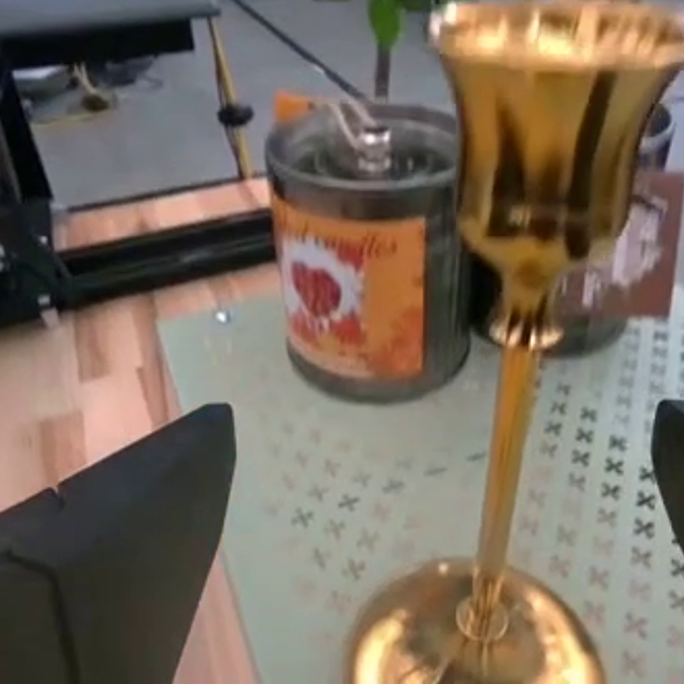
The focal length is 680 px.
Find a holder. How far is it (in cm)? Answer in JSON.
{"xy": [372, 249], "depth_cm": 21.9}
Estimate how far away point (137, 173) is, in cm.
266.5
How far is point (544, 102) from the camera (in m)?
0.076
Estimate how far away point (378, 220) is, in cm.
21.3
